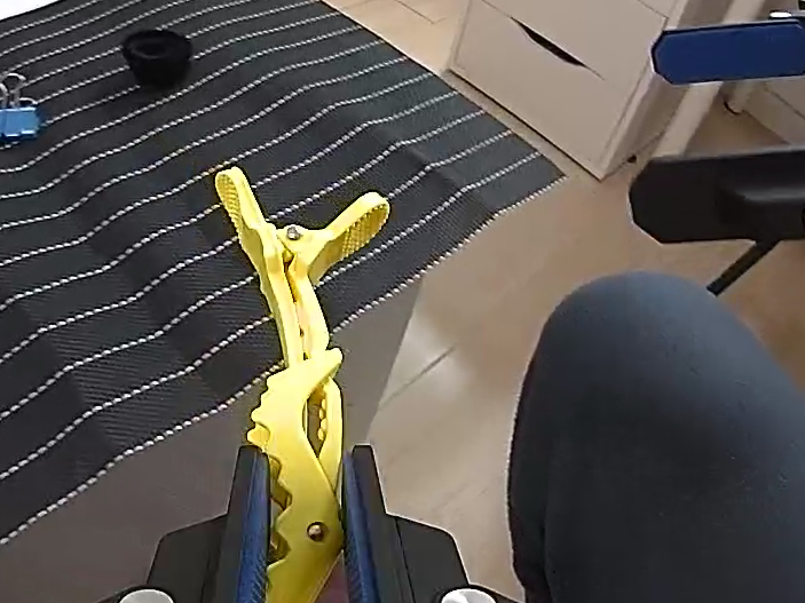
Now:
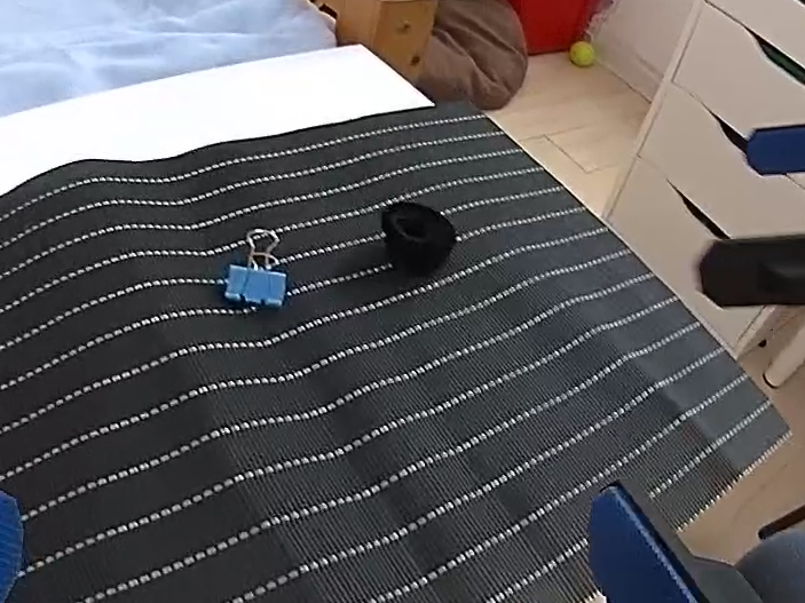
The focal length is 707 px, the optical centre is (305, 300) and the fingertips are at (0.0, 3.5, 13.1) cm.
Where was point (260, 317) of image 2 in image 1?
[19, 148]
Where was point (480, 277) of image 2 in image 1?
[221, 81]
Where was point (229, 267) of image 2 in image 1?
out of view
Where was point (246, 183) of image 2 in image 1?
[14, 48]
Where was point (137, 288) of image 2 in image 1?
out of view
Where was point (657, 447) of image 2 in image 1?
[402, 197]
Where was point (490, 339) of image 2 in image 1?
[228, 127]
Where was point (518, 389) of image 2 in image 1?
[255, 164]
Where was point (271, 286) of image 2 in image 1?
[25, 119]
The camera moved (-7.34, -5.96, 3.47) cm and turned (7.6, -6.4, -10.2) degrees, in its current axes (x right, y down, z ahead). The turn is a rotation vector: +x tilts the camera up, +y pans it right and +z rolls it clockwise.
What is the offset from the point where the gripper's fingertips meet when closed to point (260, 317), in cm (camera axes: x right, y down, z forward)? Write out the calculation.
Match in image 1: (19, 148)
Lens distortion: too large to triangulate
Depth by eye ≈ 31.0 cm
Right of the camera = (x - centre x) × depth / focal length = (260 - 305) × 31.0 / 707 = -2.0 cm
Down from the camera = (y - centre y) × depth / focal length = (317 - 300) × 31.0 / 707 = 0.7 cm
Offset = (right, down, depth) - fingertips = (-2.0, 0.7, 31.0) - (0.0, 3.5, 13.1) = (-2.0, -2.8, 17.9) cm
Between the fingers? no
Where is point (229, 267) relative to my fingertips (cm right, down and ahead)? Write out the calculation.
Match in image 1: out of view, so can't triangulate
Depth by eye ≈ 31.3 cm
Right of the camera = (x - centre x) × depth / focal length = (229 - 305) × 31.3 / 707 = -3.4 cm
Down from the camera = (y - centre y) × depth / focal length = (267 - 300) × 31.3 / 707 = -1.5 cm
Offset = (right, down, depth) - fingertips = (-3.4, -1.5, 31.3) - (0.0, 3.5, 13.1) = (-3.4, -5.0, 18.2) cm
Between the fingers? no
